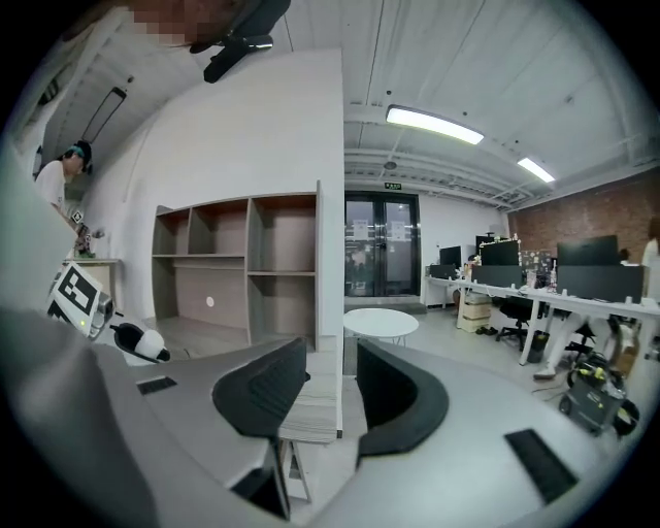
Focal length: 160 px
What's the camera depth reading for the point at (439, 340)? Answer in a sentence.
The camera's distance to the point at (439, 340) comes out to 1.80m.
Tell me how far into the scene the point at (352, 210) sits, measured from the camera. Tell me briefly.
The depth of the point at (352, 210) is 3.50m.
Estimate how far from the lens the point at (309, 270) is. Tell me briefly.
The point at (309, 270) lies at roughly 0.64m from the camera.
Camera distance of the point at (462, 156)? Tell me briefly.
The depth at the point at (462, 156) is 1.95m.
